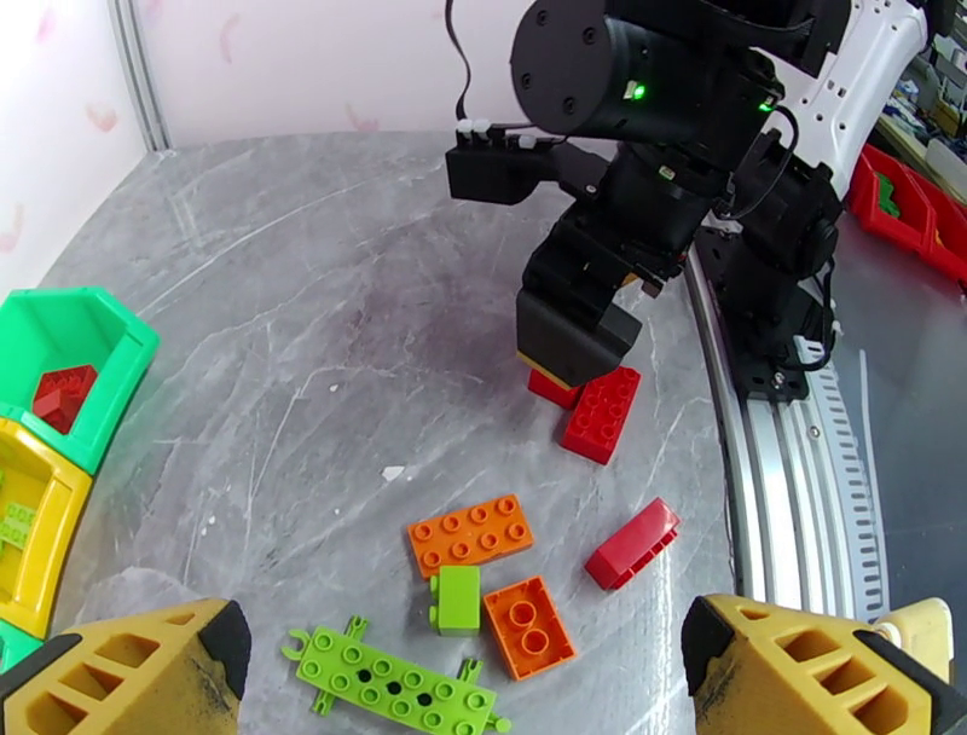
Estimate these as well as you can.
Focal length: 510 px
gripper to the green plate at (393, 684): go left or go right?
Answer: From what I can see, left.
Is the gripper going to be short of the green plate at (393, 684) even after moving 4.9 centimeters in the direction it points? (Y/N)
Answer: Y
